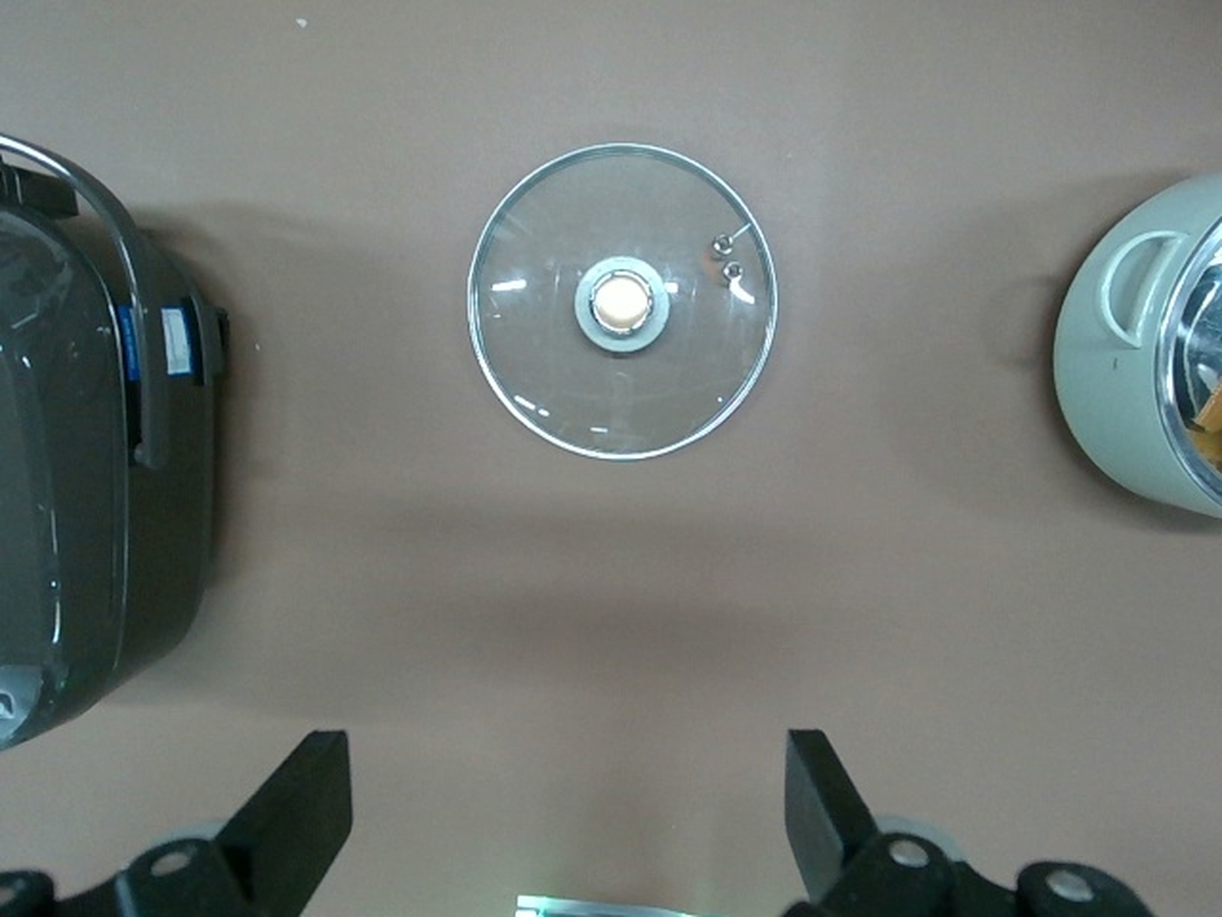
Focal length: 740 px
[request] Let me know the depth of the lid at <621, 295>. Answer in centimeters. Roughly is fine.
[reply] 52cm
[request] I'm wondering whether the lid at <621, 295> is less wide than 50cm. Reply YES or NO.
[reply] YES
